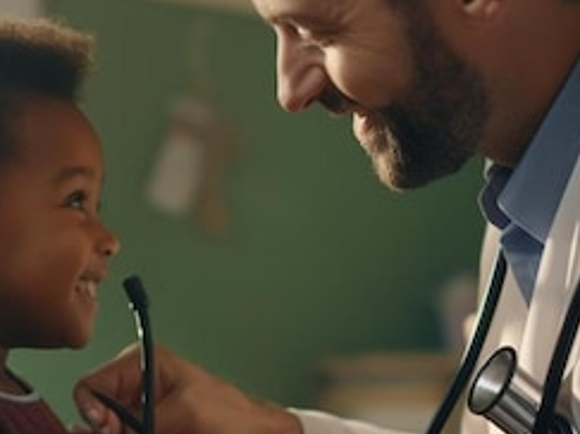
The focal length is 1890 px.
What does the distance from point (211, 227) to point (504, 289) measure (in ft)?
7.02

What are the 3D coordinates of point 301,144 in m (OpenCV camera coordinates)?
(0.02, -0.15, 3.97)

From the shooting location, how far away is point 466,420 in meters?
1.78

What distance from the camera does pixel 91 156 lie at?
1388 mm

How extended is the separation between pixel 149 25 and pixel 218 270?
1.67 ft

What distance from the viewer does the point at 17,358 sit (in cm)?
303

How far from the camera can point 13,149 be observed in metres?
1.36

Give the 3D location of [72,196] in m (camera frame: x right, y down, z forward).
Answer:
(-0.16, -0.01, 1.37)

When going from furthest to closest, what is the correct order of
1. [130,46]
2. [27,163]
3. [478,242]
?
[478,242], [130,46], [27,163]

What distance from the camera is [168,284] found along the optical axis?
3.68 m

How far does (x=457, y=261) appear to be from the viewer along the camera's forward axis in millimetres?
4307

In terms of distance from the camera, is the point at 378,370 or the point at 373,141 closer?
the point at 373,141

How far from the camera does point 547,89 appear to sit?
1525 mm

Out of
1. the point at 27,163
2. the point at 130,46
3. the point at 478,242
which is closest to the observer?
the point at 27,163

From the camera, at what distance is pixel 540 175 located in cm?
154

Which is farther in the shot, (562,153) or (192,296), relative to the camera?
(192,296)

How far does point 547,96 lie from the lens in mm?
1531

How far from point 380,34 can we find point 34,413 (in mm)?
397

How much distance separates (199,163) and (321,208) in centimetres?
41

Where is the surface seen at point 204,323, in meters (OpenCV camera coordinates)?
(-0.17, 0.21, 3.74)

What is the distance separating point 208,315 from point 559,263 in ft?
7.72

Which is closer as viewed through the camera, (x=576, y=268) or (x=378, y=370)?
(x=576, y=268)

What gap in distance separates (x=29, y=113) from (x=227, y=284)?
95.6 inches
